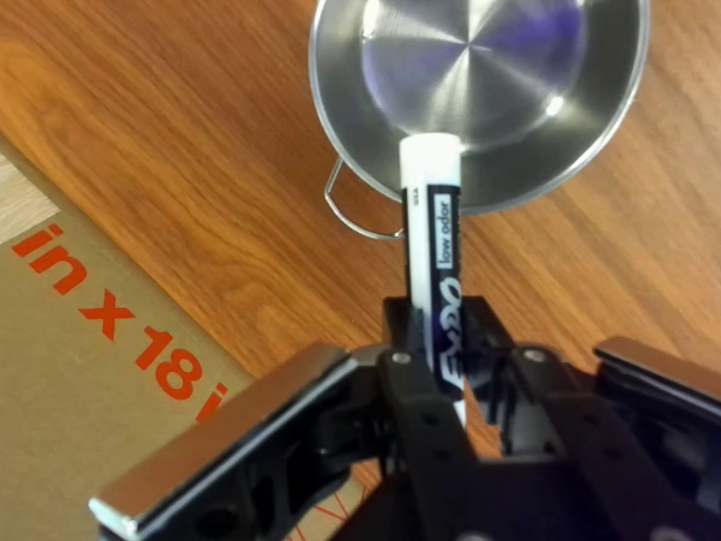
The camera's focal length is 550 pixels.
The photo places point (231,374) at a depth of 32.2 centimetres.
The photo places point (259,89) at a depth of 24.9 centimetres.
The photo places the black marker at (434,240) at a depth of 16.7 centimetres.
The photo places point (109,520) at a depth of 8.1 centimetres.
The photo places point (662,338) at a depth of 26.6 centimetres.
